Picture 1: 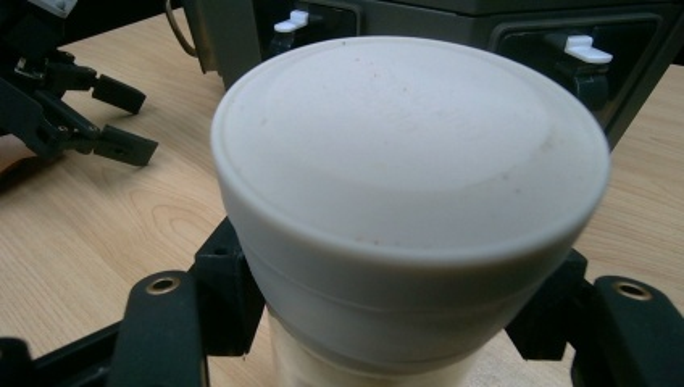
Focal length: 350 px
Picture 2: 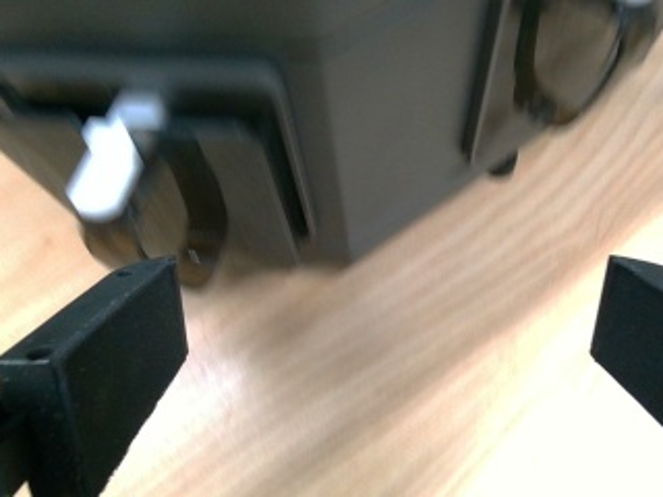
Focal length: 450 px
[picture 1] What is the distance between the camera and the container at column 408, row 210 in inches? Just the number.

2

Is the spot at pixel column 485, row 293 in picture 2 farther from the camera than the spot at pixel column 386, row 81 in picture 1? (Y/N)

Y

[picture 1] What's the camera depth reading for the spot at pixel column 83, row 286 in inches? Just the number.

8

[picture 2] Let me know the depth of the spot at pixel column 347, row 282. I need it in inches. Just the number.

8

